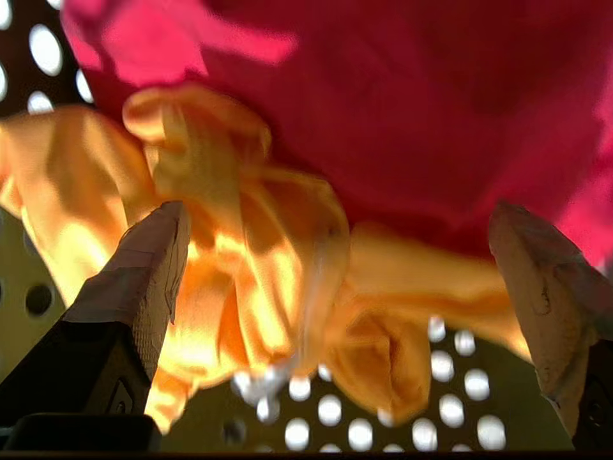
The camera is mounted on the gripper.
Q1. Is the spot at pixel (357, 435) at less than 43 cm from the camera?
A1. yes

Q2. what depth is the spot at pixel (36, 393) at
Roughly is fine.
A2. Looks like 7 cm.

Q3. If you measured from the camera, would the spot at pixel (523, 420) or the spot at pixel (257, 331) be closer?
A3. the spot at pixel (257, 331)

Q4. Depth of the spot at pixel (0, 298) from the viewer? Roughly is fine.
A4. The spot at pixel (0, 298) sits about 14 cm away.

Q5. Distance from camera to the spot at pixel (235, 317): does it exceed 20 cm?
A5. no

